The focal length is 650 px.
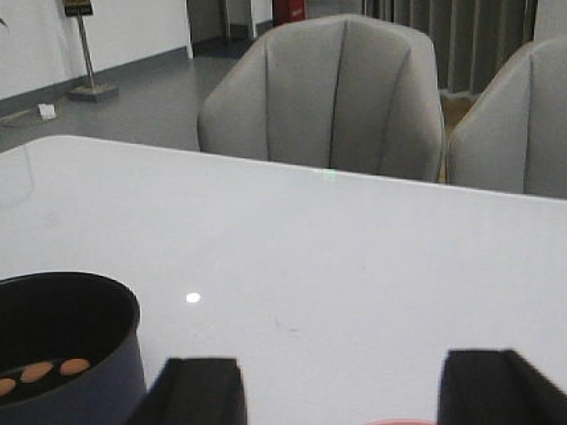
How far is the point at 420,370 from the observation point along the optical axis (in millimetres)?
543

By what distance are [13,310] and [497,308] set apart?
1.427 feet

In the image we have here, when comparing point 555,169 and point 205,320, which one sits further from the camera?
point 555,169

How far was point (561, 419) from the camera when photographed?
0.253ft

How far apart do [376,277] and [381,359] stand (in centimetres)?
14.1

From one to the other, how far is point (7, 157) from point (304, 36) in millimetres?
576

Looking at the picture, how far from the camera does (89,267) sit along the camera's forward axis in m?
0.747

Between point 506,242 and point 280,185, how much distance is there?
13.23 inches

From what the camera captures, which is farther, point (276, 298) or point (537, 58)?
point (537, 58)

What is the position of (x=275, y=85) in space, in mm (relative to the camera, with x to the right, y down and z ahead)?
(-15, -249, 1282)

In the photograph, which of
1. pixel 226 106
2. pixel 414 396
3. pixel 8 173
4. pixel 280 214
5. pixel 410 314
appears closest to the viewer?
pixel 414 396

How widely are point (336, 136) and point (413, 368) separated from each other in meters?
0.793

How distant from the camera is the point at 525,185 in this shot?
1.110 m

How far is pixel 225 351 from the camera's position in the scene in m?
0.584

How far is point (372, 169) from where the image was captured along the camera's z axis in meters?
1.234

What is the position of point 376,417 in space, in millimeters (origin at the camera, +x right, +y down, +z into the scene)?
(71, 158, 495)

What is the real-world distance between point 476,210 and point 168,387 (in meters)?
0.775

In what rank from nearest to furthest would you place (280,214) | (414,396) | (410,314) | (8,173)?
(414,396) → (410,314) → (280,214) → (8,173)

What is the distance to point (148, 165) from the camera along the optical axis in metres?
1.038

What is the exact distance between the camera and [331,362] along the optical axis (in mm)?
562

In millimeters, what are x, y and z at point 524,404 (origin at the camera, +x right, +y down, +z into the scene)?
(32, 26, 86)

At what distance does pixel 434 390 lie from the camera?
0.518m

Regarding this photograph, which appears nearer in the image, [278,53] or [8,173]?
[8,173]
